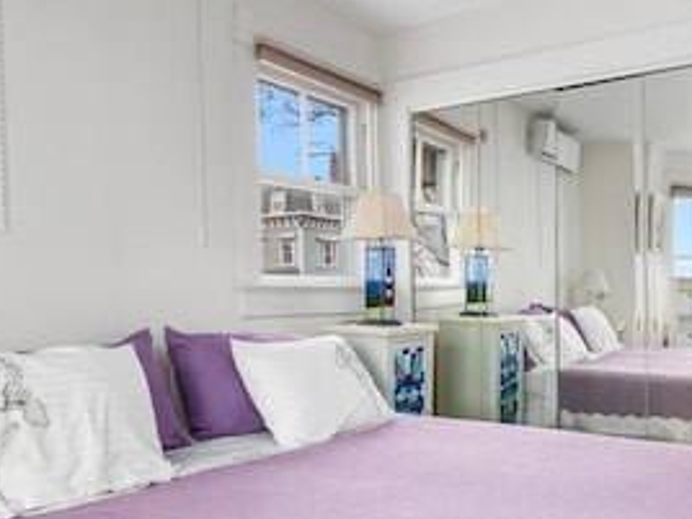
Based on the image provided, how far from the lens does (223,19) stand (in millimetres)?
3377

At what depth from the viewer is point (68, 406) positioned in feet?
6.34

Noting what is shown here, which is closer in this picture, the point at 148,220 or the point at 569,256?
the point at 148,220

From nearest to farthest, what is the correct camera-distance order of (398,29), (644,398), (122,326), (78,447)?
(78,447), (122,326), (644,398), (398,29)

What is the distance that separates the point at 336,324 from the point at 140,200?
132cm

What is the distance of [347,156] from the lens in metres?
4.27

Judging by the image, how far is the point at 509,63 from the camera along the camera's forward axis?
157 inches

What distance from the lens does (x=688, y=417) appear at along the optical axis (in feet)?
11.2

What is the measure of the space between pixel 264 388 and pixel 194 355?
0.96ft

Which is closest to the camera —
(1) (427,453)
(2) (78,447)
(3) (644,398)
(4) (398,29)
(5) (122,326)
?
(2) (78,447)

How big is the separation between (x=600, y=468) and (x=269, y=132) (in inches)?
90.5

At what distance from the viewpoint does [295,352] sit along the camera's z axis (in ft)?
8.76

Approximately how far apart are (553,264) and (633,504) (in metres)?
2.29

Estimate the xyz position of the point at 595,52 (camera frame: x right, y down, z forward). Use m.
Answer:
(1.19, -0.99, 3.72)

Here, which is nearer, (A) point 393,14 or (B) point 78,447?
(B) point 78,447

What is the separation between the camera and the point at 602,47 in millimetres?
3696

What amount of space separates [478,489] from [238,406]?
1.00 meters

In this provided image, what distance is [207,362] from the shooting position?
2.63 m

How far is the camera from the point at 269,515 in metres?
1.65

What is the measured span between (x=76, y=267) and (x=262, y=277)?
3.20 feet

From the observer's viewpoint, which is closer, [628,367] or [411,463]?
[411,463]

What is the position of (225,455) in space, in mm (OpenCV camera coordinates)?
(-359, 588, 2260)

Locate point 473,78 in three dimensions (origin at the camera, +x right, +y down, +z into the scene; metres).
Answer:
(0.68, -0.96, 4.11)
